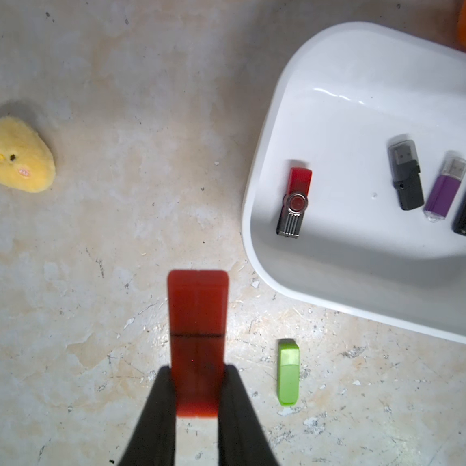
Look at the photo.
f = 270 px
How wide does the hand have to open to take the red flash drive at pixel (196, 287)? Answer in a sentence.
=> The true width of the red flash drive at pixel (196, 287) is 1.5 centimeters.
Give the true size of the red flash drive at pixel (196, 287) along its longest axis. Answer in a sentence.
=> From one end to the other, the red flash drive at pixel (196, 287) is roughly 4.0 centimeters.
